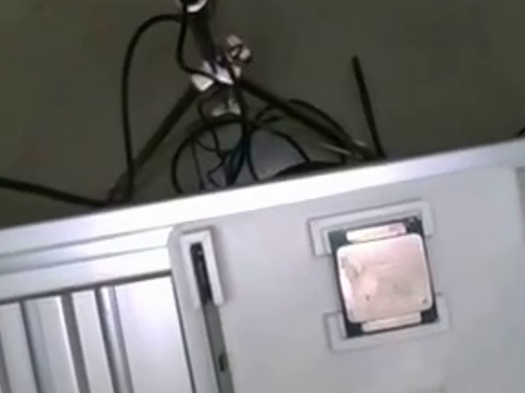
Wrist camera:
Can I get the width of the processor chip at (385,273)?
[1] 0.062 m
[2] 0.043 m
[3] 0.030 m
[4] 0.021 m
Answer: [2] 0.043 m
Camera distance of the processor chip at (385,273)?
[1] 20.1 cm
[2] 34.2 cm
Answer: [2] 34.2 cm
